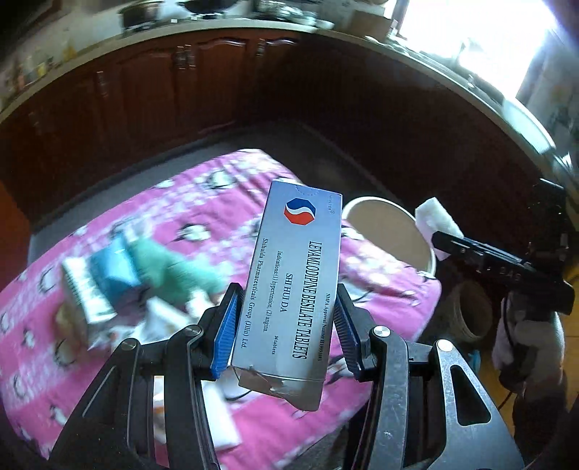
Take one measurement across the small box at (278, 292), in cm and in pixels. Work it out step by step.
True span ≈ 4.3 cm
Opposite edges: (246, 287), (333, 303)
Span in the image = √((333 − 246)² + (303 − 287)²) = 88 px
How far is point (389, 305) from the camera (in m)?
0.25
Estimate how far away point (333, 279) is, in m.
0.11
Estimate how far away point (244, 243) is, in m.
0.32
